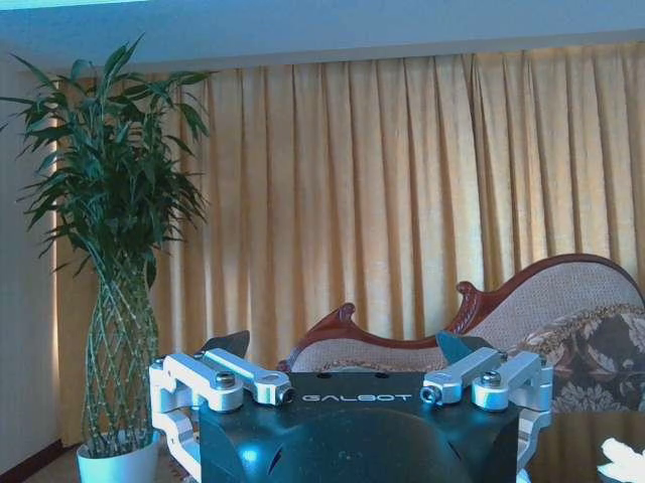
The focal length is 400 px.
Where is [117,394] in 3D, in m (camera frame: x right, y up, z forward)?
(-0.924, -0.668, 1.757)

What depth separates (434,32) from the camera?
7.026 ft

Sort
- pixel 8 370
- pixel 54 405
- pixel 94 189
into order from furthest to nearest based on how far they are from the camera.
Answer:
1. pixel 54 405
2. pixel 8 370
3. pixel 94 189

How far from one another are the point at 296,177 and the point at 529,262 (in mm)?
1509

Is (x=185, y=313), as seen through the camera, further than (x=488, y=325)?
Yes

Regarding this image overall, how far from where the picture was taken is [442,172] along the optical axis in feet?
7.959

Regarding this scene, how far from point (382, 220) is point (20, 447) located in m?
2.389

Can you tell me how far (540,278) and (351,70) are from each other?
5.390ft

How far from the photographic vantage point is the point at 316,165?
2470 millimetres

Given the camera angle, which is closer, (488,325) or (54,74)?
(488,325)

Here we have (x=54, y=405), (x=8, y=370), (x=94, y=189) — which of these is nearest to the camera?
(x=94, y=189)

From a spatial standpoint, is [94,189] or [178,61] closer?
[94,189]

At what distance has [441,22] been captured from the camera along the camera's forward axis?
203.9 cm

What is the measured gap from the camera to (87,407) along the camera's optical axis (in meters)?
1.688

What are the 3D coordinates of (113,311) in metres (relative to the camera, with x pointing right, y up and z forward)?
(-0.935, -0.292, 1.747)

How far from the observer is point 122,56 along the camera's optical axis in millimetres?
1665

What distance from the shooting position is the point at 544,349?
61.72 inches

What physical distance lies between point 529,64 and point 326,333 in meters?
2.102

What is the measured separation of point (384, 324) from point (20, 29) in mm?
2424

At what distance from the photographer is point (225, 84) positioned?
2.521 meters

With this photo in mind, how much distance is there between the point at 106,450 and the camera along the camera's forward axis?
1.698 metres

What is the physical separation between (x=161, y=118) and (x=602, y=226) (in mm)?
2790

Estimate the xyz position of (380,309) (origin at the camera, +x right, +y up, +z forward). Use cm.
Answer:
(33.6, -38.5, 239.4)
